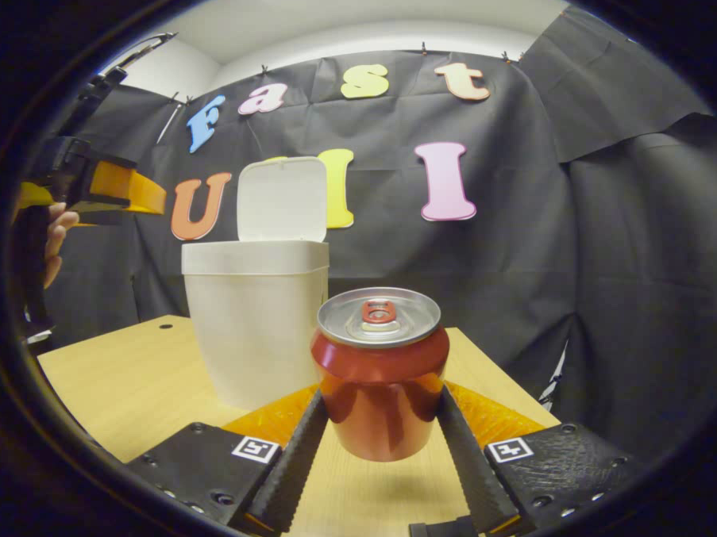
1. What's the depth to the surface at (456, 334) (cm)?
67.6 centimetres
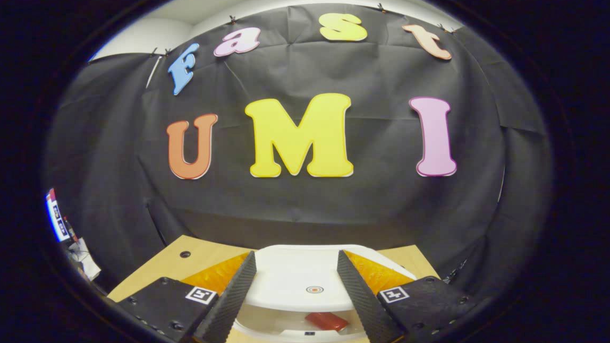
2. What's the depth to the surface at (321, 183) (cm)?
54.9 centimetres
